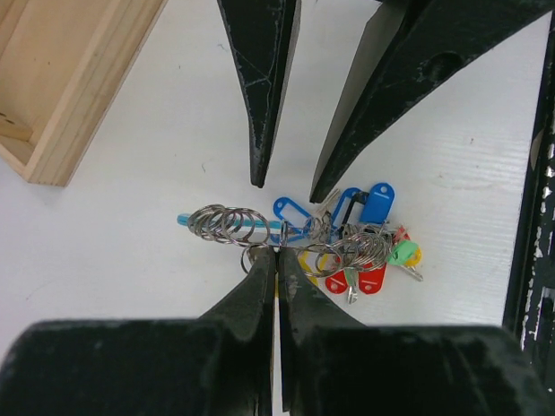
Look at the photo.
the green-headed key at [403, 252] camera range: 29.0 cm
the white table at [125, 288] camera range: 41.8 cm
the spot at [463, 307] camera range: 29.5 cm
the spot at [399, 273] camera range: 31.4 cm
